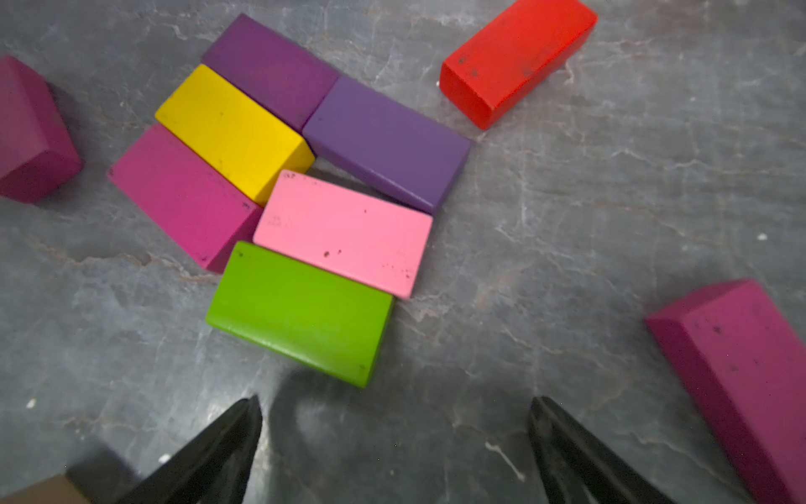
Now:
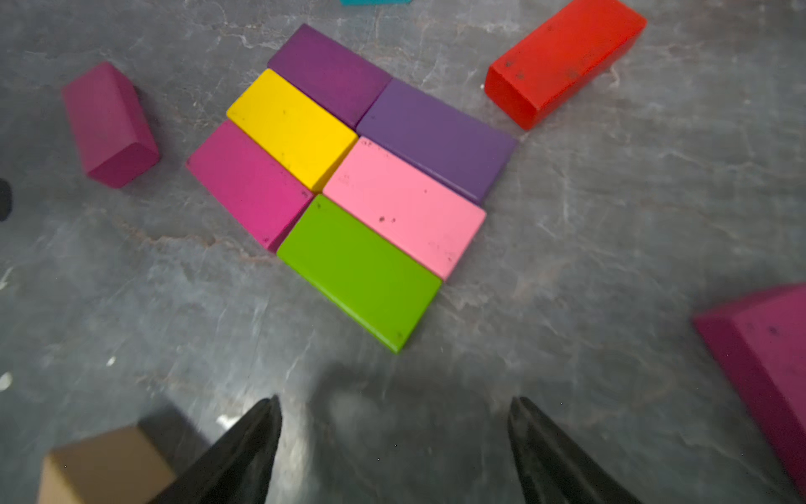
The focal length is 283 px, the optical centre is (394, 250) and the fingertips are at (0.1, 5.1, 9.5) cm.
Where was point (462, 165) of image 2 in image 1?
[418, 172]
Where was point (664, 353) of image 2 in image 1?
[619, 353]
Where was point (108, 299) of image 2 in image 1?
[25, 332]
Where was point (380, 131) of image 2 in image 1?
[328, 134]
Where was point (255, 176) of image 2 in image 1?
[190, 186]
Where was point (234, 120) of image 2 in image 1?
[163, 123]
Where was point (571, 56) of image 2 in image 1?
[527, 52]
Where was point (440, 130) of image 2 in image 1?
[395, 134]
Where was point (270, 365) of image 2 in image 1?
[217, 395]
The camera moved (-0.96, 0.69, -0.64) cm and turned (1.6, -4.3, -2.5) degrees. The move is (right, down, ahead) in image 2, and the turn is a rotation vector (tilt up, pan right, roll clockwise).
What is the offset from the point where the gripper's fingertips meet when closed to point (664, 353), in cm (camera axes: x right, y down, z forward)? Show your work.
Same point in image 1: (619, 353)
Lens distortion: small
With the camera's turn undone = (619, 353) rotated by (-1.6, 4.3, 2.5) degrees = (653, 380)
Disparity in y = 380 - 353 = 27 px
Pixels from centre = 380 - 250 = 130 px
Depth = (focal length × move down - pixels from centre × move ahead) / disparity = (283 × 0.69 - 130 × (-0.64)) / 27 = (195.27 - (-83.2)) / 27 = 278.47 / 27 = 10.3 cm
Right of the camera ≈ 9.9 cm
Down from the camera ≈ 3.5 cm
Offset = (right, down, depth) - fingertips = (9.9, 3.5, 10.3) - (0.1, 5.1, 9.5) = (9.8, -1.6, 0.8) cm
Between the fingers? no
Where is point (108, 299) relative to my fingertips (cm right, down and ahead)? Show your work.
Same point in image 1: (25, 332)
Lens distortion: small
With the camera's turn undone = (25, 332) rotated by (-1.6, 4.3, 2.5) degrees = (72, 319)
Disparity in x = 72 - 108 = -36 px
Pixels from centre = 72 - 394 = -322 px
Depth = (focal length × move right - pixels from centre × move ahead) / disparity = (283 × (-0.96) - (-322) × (-0.64)) / (-36) = (-271.68 - 206.08) / (-36) = -477.76 / (-36) = 13.3 cm
Right of the camera ≈ -13.5 cm
Down from the camera ≈ 2.1 cm
Offset = (right, down, depth) - fingertips = (-13.5, 2.1, 13.3) - (0.1, 5.1, 9.5) = (-13.6, -3.0, 3.8) cm
Between the fingers? no
